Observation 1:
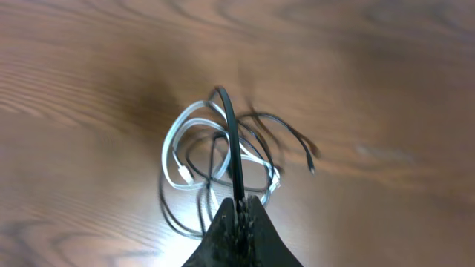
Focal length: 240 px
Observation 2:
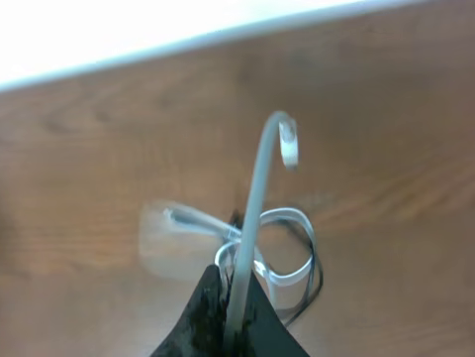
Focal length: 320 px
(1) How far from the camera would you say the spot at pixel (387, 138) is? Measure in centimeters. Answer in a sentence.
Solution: As far as I can tell, the spot at pixel (387, 138) is 47.2 centimeters from the camera.
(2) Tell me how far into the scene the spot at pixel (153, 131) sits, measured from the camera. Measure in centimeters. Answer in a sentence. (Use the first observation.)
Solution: Looking through the camera, the spot at pixel (153, 131) is about 41.7 centimeters away.
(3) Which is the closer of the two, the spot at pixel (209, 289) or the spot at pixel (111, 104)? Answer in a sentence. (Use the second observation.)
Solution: Of the spot at pixel (111, 104) and the spot at pixel (209, 289), the one nearer the lens is the spot at pixel (209, 289).
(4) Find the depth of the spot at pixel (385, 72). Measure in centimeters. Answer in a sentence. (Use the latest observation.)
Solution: From where the picture was taken, the spot at pixel (385, 72) is about 49.8 centimeters away.
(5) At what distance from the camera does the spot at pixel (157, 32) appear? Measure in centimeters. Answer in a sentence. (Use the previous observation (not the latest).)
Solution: The camera sees the spot at pixel (157, 32) at a depth of 43.0 centimeters.
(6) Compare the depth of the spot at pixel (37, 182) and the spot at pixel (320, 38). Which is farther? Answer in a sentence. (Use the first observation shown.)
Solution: Depth comparison of the spot at pixel (37, 182) and the spot at pixel (320, 38): the farther is the spot at pixel (37, 182).
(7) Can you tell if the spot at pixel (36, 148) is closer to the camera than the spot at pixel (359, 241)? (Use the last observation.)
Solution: Nope
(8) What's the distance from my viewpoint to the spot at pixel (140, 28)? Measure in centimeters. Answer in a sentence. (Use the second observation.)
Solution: The estimated depth of the spot at pixel (140, 28) from the camera is 50.2 centimeters.
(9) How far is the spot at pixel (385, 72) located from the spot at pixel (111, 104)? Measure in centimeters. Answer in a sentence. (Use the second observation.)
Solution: The segment joining the spot at pixel (385, 72) and the spot at pixel (111, 104) has a length of 43.8 centimeters.
